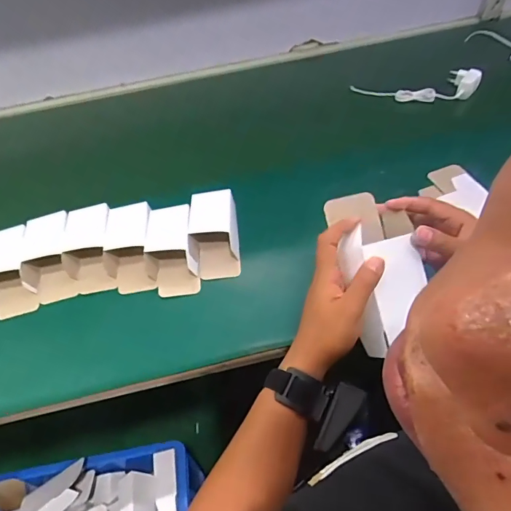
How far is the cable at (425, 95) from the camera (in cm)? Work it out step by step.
Edge pixels: (351, 90), (481, 81)
Real span ≈ 27.6 cm
Apparent span = sqrt((481 - 351)^2 + (90 - 81)^2) = 130 px
Focal length ≈ 430 px
Distance from the camera = focal length * real span / apparent span = 430 * 27.6 / 130 = 91.3 cm
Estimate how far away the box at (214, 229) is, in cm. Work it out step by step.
Edge pixels: (209, 191), (218, 279)
Real span ≈ 13.9 cm
Apparent span = sqrt((218 - 209)^2 + (279 - 191)^2) = 88 px
Distance from the camera = focal length * real span / apparent span = 430 * 13.9 / 88 = 67.9 cm
